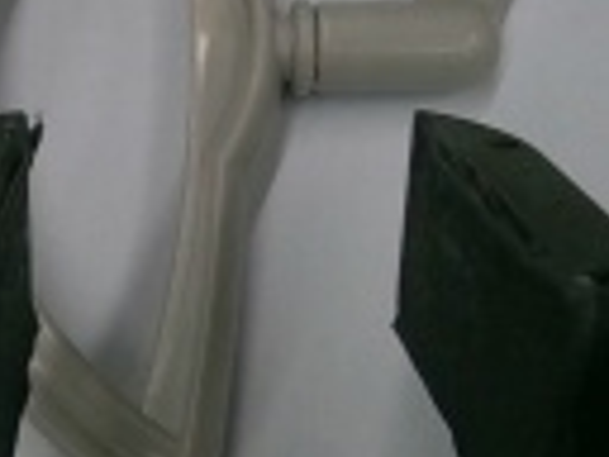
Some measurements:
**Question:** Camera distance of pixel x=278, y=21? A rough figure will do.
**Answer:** Pixel x=278, y=21 sits about 144 mm away.

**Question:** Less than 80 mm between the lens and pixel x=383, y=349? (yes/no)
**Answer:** no

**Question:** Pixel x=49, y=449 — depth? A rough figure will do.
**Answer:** Pixel x=49, y=449 sits about 130 mm away.

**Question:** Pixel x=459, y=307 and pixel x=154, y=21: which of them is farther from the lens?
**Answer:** That would be pixel x=154, y=21.

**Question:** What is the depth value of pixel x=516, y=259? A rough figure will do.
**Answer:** That's 83 mm.

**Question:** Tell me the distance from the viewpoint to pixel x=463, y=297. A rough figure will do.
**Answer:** I'd say 93 mm.

